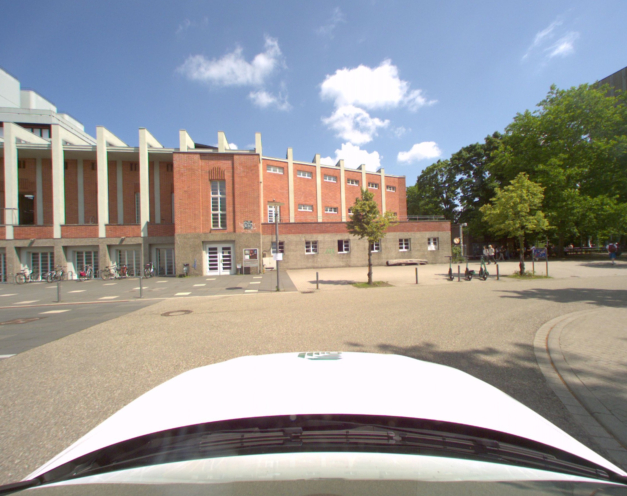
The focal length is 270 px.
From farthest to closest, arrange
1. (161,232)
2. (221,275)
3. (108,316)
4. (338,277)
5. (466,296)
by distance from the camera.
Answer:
(161,232)
(221,275)
(338,277)
(466,296)
(108,316)

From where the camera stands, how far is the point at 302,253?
2384 centimetres

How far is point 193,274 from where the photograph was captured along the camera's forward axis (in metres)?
19.6

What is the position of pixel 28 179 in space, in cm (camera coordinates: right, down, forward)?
(-2315, -552, 2225)

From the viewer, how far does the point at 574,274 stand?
15251 millimetres

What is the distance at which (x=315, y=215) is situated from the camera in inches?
1094

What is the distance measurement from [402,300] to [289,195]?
1958 cm

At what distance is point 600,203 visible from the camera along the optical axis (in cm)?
2357

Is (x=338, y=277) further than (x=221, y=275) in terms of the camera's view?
No

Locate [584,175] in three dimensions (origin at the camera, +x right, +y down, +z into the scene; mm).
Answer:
(25544, -6754, 25229)

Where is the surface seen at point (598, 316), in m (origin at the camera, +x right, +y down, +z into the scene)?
(5.94, 1.40, 5.57)

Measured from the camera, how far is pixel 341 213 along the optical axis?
29.7 metres

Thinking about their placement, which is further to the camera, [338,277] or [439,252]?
[439,252]

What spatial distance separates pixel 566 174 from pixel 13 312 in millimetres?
36993

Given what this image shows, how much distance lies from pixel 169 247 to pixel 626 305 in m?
24.6

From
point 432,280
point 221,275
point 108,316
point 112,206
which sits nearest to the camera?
point 108,316

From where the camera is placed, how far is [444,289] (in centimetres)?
1068

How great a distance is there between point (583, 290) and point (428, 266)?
562 inches

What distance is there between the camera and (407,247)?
27915 millimetres

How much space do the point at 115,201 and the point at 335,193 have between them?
20.3 meters

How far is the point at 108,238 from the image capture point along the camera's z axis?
68.1 feet

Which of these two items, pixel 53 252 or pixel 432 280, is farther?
pixel 53 252

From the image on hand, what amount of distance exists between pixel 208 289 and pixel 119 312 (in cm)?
485
